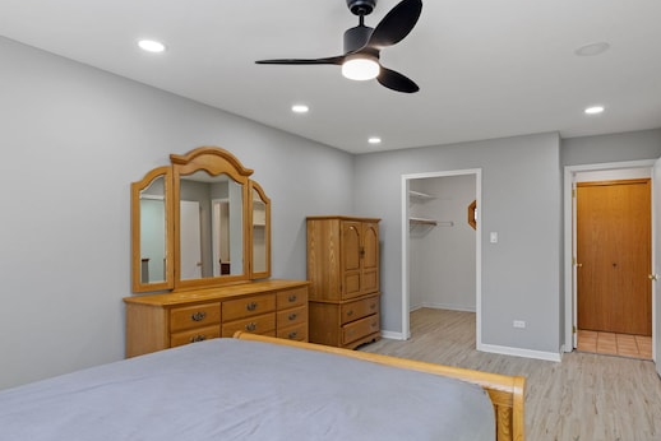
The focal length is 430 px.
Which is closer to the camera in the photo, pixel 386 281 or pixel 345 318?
pixel 345 318

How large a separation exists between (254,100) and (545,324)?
3743 millimetres

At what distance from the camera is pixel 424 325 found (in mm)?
6210

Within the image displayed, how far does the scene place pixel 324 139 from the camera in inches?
198

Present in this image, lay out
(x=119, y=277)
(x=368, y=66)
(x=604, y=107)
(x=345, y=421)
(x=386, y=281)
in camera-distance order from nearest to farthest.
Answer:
(x=345, y=421) < (x=368, y=66) < (x=119, y=277) < (x=604, y=107) < (x=386, y=281)

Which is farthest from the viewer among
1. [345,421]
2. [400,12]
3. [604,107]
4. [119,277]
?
[604,107]

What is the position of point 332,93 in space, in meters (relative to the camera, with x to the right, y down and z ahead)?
(0.02, -1.02, 3.47)

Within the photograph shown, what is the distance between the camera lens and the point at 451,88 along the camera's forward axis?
3313mm

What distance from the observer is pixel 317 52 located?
108 inches

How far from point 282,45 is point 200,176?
4.95 feet

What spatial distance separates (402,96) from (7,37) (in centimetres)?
263

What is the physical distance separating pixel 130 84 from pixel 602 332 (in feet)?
20.6

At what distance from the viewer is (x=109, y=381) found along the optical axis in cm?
166

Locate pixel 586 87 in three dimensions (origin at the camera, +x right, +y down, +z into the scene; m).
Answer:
(1.97, -1.02, 3.24)

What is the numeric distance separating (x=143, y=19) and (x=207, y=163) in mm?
1510

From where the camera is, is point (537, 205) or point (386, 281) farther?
point (386, 281)

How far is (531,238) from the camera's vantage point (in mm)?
4590

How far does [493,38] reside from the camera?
2.49 metres

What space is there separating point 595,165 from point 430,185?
3.22m

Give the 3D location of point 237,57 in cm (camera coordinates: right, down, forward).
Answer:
(-59, -105, 282)

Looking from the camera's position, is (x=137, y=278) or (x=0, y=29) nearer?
(x=0, y=29)

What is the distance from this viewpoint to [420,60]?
2810 mm

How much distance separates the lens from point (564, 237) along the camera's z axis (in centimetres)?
480
